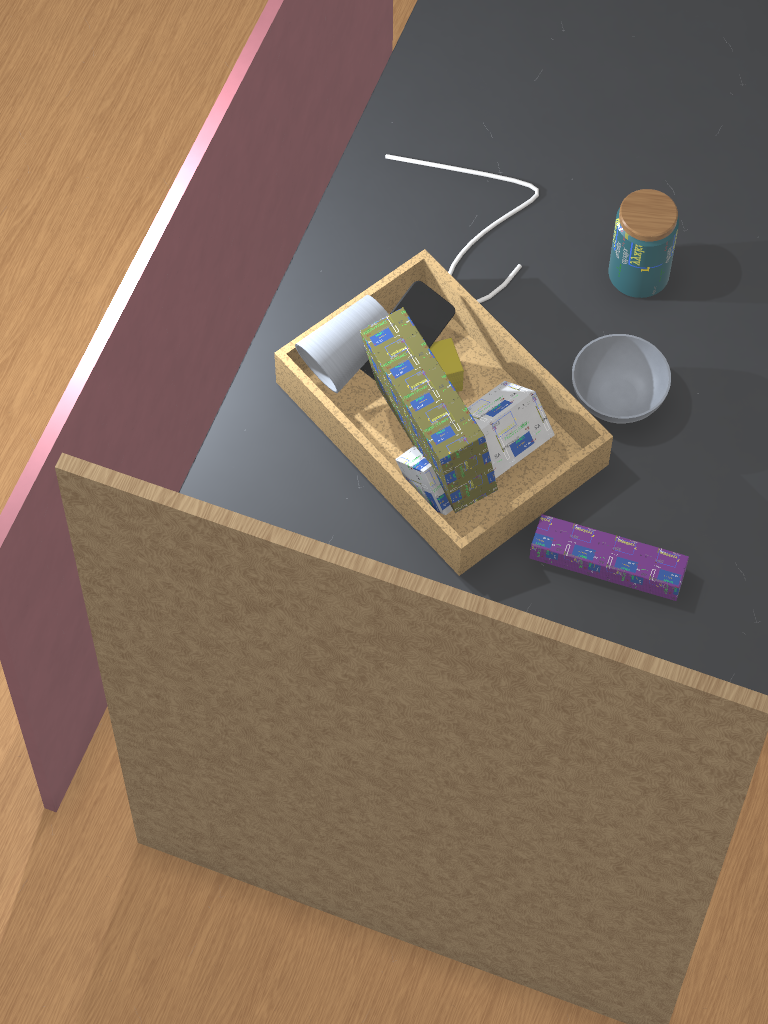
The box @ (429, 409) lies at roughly 3.18 m from the camera.
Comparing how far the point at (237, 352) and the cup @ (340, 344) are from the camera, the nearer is the cup @ (340, 344).
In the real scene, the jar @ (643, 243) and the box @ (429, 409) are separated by 0.42 m, point to point.
